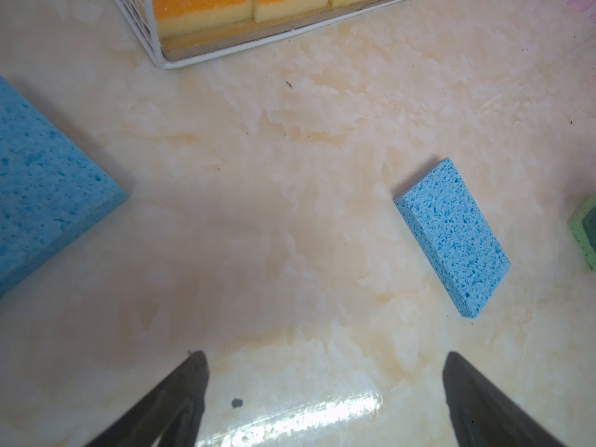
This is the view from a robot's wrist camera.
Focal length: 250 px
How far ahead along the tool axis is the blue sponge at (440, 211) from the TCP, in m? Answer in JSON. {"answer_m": 0.14}
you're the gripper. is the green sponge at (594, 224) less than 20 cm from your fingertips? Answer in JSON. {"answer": false}
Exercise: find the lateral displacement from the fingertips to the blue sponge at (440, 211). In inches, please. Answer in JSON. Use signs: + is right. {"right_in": 4}
